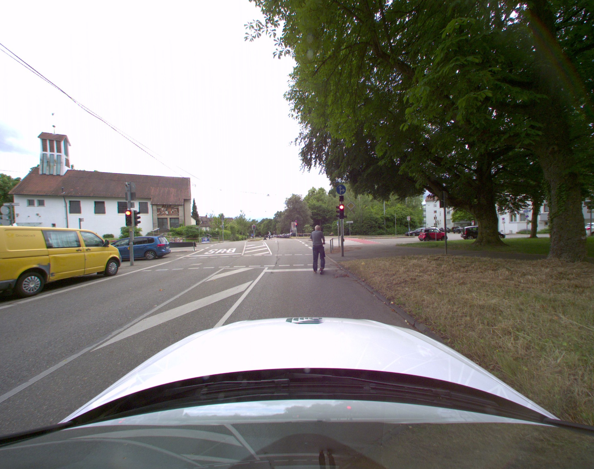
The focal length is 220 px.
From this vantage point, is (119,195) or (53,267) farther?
(119,195)

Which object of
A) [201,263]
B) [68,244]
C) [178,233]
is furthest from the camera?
[178,233]

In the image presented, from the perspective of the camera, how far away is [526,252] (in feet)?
32.0

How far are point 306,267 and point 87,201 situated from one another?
4869 cm

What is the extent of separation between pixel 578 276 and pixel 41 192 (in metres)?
58.6

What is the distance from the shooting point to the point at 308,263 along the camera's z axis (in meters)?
11.0

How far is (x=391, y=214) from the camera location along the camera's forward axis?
43897mm

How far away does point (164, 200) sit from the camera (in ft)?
143

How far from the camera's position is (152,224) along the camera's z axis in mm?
41667

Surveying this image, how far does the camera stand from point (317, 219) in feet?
204

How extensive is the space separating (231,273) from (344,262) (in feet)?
15.9

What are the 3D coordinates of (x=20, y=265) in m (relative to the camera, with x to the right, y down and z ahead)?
(-7.44, 0.85, 5.88)

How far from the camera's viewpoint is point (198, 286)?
6505mm

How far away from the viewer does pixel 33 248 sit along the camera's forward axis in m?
6.28

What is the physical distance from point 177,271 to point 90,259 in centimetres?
286

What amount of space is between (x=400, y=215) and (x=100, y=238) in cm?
4414

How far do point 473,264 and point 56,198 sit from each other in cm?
5622

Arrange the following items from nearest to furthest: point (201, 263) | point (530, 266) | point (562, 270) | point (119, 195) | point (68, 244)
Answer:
point (562, 270) < point (530, 266) < point (68, 244) < point (201, 263) < point (119, 195)

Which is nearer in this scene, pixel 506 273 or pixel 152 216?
pixel 506 273

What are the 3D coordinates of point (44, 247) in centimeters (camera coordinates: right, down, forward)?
(-759, 41, 656)

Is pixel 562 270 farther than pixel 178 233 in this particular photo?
No

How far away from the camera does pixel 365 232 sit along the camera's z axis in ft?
143

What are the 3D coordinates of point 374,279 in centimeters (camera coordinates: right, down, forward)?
(206, 128, 626)
